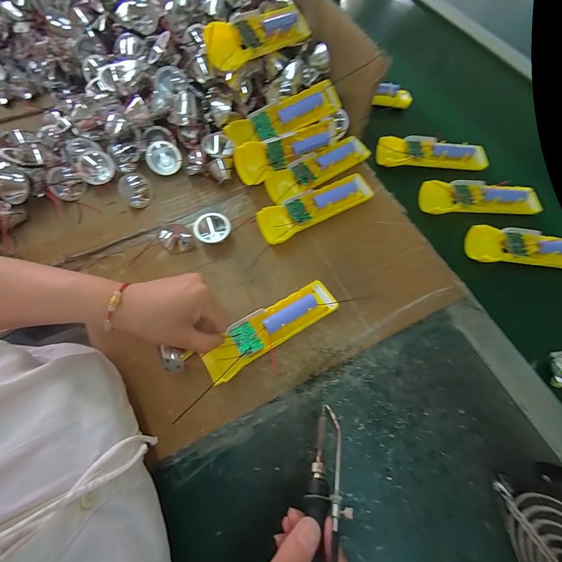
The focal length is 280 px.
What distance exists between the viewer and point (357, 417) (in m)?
0.300

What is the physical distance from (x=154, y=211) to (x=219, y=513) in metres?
0.359

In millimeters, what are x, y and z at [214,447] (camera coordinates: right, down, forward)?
(-70, 175, 294)

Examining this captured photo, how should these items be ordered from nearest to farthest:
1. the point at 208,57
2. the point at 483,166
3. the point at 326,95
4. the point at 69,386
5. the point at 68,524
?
1. the point at 68,524
2. the point at 69,386
3. the point at 208,57
4. the point at 326,95
5. the point at 483,166

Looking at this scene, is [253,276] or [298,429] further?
[253,276]

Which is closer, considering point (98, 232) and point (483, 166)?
point (98, 232)

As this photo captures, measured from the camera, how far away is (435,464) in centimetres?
27.9

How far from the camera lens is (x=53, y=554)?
0.150 meters

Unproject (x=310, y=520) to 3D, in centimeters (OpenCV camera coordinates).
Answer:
(2.2, 17.9, 20.9)

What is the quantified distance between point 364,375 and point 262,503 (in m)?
0.164

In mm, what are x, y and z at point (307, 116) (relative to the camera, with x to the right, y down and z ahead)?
(35, -222, 379)

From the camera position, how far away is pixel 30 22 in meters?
0.419

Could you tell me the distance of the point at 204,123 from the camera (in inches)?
14.81

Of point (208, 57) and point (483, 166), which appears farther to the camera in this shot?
point (483, 166)

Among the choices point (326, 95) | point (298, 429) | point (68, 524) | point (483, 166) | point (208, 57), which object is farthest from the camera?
point (483, 166)

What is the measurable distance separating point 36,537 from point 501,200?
0.529 metres

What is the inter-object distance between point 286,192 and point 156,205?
0.592 ft

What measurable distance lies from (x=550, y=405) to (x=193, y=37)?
60.1 centimetres

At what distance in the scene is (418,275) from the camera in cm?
34.9

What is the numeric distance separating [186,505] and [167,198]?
36.3cm

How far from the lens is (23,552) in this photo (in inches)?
5.52

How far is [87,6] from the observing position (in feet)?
1.337

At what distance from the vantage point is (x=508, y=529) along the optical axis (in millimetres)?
248
